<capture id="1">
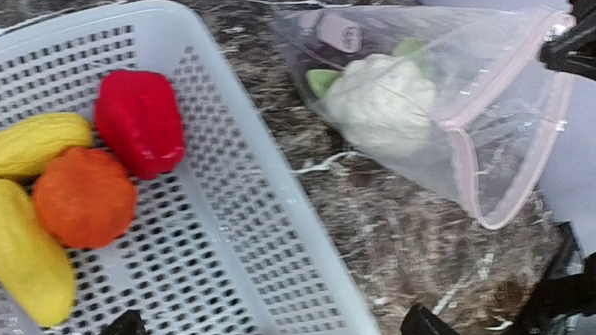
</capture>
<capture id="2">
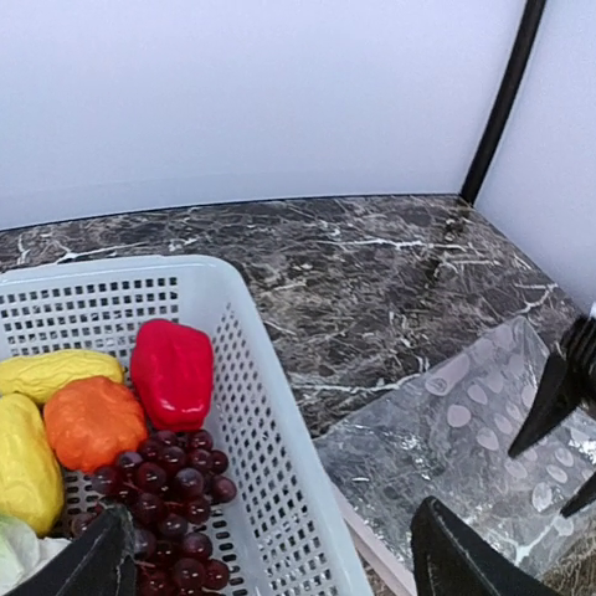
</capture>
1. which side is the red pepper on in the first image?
left
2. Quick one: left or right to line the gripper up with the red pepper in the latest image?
left
